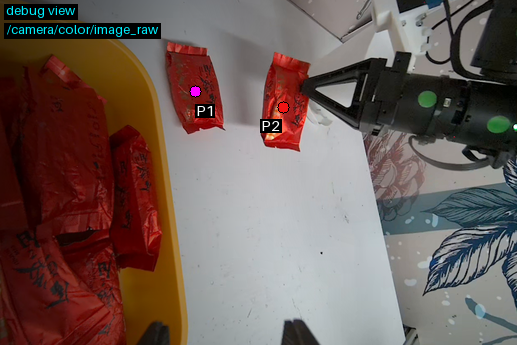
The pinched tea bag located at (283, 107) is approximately 0.056m in width.
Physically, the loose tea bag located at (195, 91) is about 0.095m in length.
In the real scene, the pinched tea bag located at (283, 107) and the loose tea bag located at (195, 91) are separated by 0.103m, point to point.
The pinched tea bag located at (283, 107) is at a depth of 0.331m.
